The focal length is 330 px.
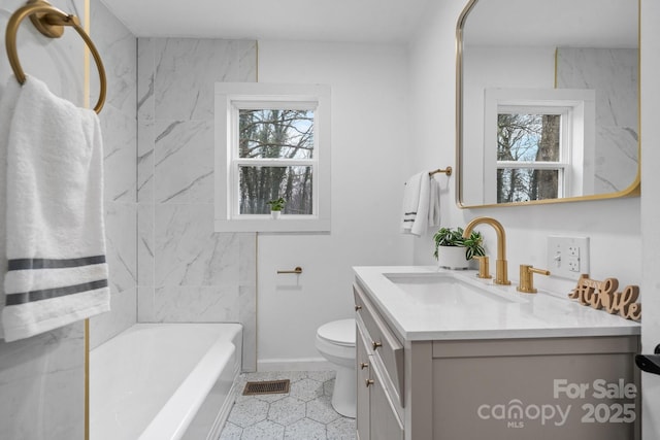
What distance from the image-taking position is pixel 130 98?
7.54 ft

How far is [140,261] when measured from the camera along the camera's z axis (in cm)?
239

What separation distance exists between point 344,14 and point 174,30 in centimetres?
117

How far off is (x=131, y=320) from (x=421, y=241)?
6.79 ft

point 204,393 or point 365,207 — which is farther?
point 365,207

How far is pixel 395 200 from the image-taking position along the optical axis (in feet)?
8.11

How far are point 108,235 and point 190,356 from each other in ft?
3.01

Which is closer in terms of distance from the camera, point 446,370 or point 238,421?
point 446,370

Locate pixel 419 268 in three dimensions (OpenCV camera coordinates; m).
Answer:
(0.41, 0.22, 1.53)

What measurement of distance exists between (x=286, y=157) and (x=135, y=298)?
58.7 inches

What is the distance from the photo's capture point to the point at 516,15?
1.21 meters

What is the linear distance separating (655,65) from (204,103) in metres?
2.39

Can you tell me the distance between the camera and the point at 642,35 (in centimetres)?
64

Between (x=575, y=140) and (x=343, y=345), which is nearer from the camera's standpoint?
(x=575, y=140)

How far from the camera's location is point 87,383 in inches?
25.6

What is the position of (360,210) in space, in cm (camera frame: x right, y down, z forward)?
(22, -7, 246)

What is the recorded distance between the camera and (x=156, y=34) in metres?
2.33

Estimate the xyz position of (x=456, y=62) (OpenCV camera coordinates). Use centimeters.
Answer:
(61, -76, 160)

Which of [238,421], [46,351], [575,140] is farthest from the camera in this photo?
[238,421]

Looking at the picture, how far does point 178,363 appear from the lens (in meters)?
2.17

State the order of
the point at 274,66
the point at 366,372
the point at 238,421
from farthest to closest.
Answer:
the point at 274,66 → the point at 238,421 → the point at 366,372

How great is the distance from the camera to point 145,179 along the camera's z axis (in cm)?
238

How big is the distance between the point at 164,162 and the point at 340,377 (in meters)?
1.87
